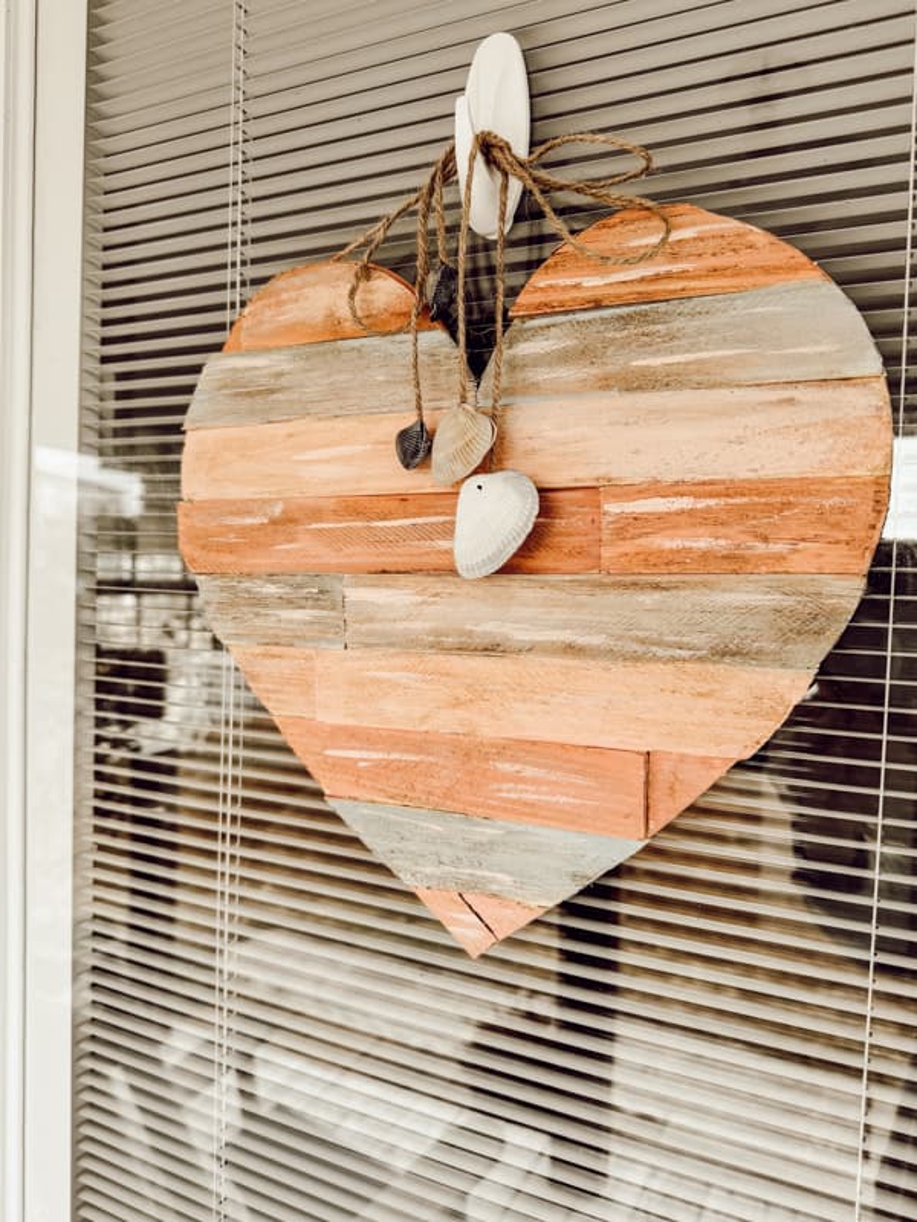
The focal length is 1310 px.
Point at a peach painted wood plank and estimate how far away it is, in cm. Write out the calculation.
Location: (567, 445)
Endpoints: (182, 469), (885, 420)
Apparent size = √((885 − 182)² + (469 − 420)²) = 705 px
Actual size ≈ 33.7 cm
Depth = focal length × actual size / apparent size = 1310 × 33.7 / 705 = 62.6 cm
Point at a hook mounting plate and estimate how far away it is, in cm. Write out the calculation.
Location: (492, 115)
Endpoints: (485, 237), (500, 34)
Apparent size = √((500 − 485)² + (237 − 34)²) = 204 px
Actual size ≈ 10.2 cm
Depth = focal length × actual size / apparent size = 1310 × 10.2 / 204 = 65.5 cm
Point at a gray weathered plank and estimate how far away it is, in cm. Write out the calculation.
Location: (605, 616)
Endpoints: (349, 611), (848, 616)
Apparent size = √((848 − 349)² + (616 − 611)²) = 499 px
Actual size ≈ 24.0 cm
Depth = focal length × actual size / apparent size = 1310 × 24.0 / 499 = 63.0 cm
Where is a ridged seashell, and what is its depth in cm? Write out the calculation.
Location: (492, 521)
Endpoints: (465, 576), (517, 471)
Apparent size = √((517 − 465)² + (576 − 471)²) = 117 px
Actual size ≈ 5.6 cm
Depth = focal length × actual size / apparent size = 1310 × 5.6 / 117 = 62.7 cm
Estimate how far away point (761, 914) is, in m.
0.626
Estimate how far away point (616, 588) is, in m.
0.632
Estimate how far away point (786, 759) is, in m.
0.622
